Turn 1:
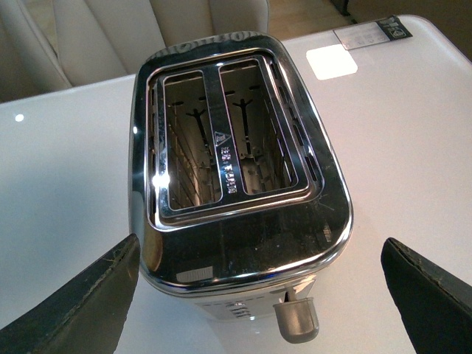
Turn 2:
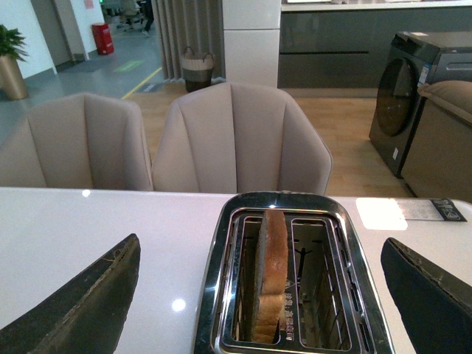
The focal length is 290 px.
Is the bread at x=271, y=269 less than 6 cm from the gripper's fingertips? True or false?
False.
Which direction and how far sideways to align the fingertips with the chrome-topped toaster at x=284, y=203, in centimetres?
right: 5.0
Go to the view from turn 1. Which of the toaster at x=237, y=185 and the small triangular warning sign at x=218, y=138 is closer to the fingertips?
toaster
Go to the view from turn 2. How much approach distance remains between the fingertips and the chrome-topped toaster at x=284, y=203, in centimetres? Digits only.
21.7
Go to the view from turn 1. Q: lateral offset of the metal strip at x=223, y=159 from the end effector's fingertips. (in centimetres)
left: 1.8
